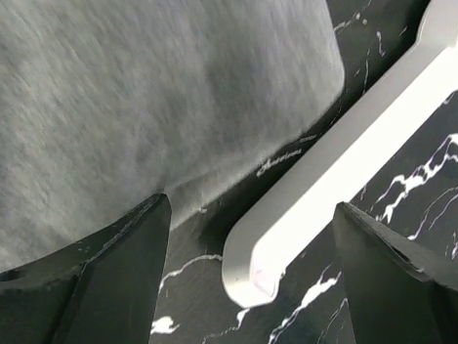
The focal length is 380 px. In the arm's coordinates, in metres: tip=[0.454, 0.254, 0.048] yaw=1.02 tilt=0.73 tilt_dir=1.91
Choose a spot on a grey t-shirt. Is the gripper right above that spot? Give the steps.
Grey t-shirt: pixel (125, 61)
Where the gripper would land: (215, 183)
Error right in the image ≈ -0.035 m
Error up in the image ≈ 0.056 m
Image right, in the arm's axes = (cos(yaw), sin(yaw)) = (cos(1.02), sin(1.02)) = (0.523, 0.852)
Image up, in the arm's axes = (-sin(yaw), cos(yaw)) = (-0.852, 0.523)
Move = error right * image right + error up * image up = -0.035 * (0.523, 0.852) + 0.056 * (-0.852, 0.523) = (-0.066, -0.001) m
Goal = tip + move = (0.454, 0.254) + (-0.066, -0.001) = (0.388, 0.253) m
Distance to move = sqrt((-0.066)^2 + (-0.001)^2) = 0.066 m
Lined up (within 0.02 m)? 0.066 >= 0.02, so no
